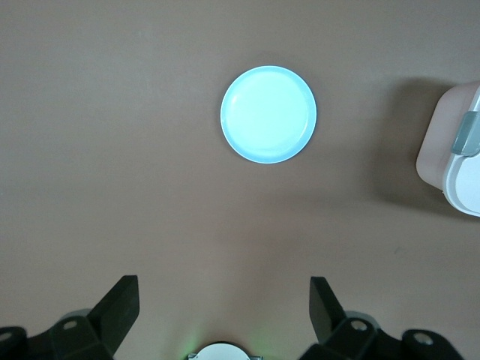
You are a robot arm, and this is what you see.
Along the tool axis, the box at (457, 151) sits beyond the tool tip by 28.3 centimeters.
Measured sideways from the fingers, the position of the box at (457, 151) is 33.8 centimeters to the right.
